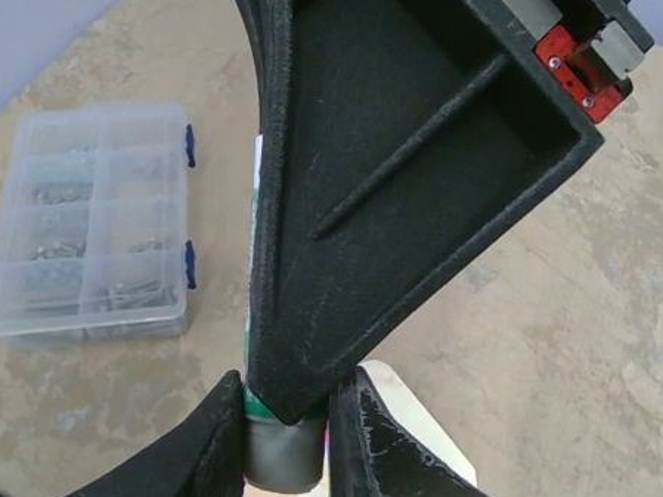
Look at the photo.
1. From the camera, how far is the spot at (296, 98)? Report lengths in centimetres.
Approximately 11.8 cm.
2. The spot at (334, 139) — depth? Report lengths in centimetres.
Approximately 12.0 cm.
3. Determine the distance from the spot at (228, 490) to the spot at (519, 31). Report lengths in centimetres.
Approximately 9.5 cm.
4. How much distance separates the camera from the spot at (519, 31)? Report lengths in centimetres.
Approximately 11.3 cm.
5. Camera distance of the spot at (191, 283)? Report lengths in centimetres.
Approximately 43.8 cm.
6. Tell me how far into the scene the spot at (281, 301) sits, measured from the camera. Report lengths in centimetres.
Approximately 12.1 cm.
